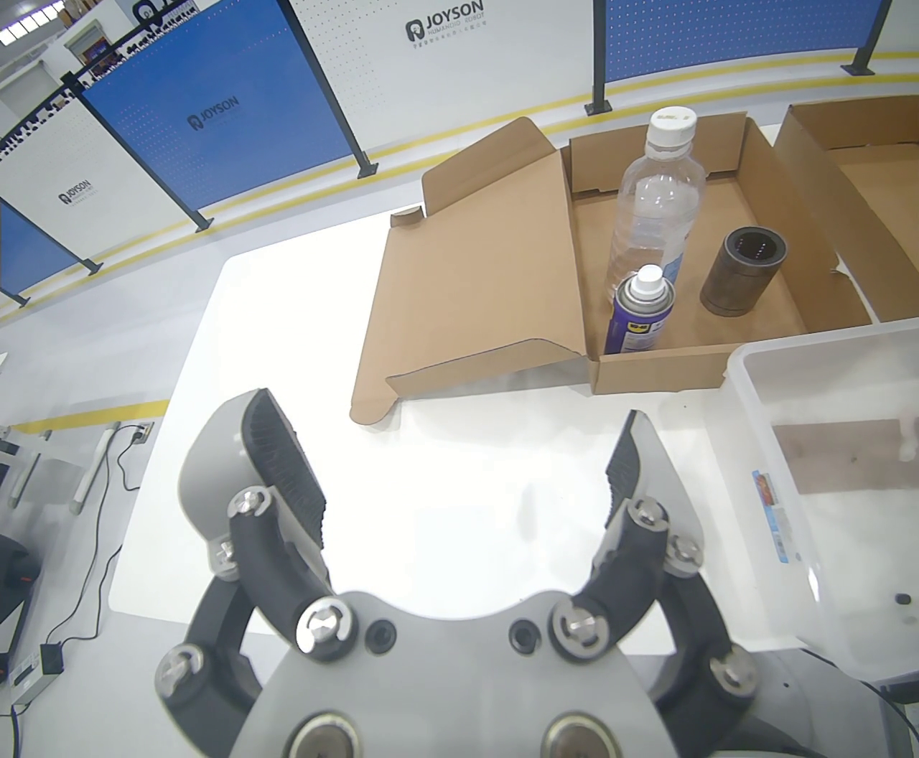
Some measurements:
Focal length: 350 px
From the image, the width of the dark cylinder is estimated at 5.2 centimetres.
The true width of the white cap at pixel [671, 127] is 3.0 centimetres.
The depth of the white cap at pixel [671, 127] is 21.5 centimetres.
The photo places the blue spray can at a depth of 26.1 centimetres.
